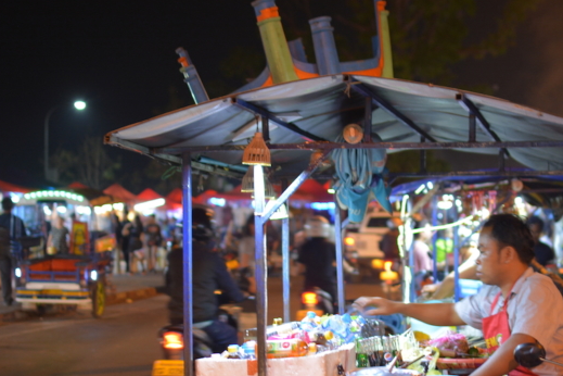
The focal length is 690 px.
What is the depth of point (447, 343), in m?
5.914
